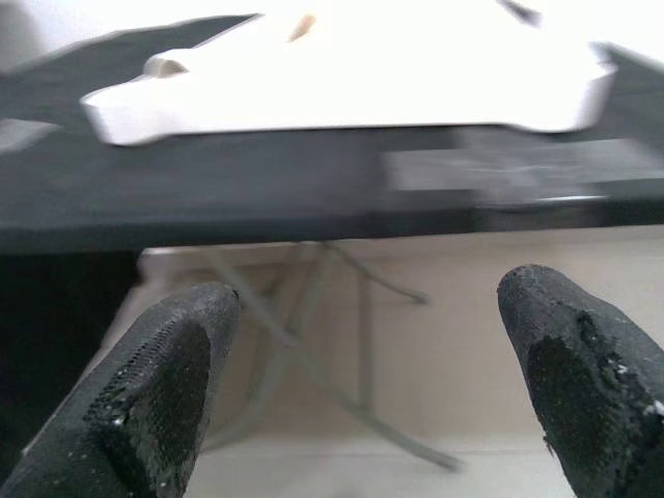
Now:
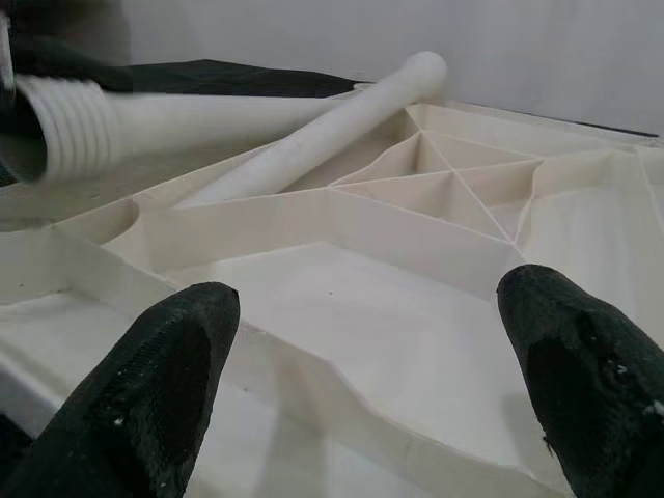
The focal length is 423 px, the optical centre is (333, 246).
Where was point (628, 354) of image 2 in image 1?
on the gripper
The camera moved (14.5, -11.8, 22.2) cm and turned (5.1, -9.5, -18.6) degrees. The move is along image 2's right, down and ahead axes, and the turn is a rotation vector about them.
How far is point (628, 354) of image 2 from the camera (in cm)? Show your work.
Match in image 1: it moves with the camera, so can't triangulate
Estimated depth ≈ 6.3 cm
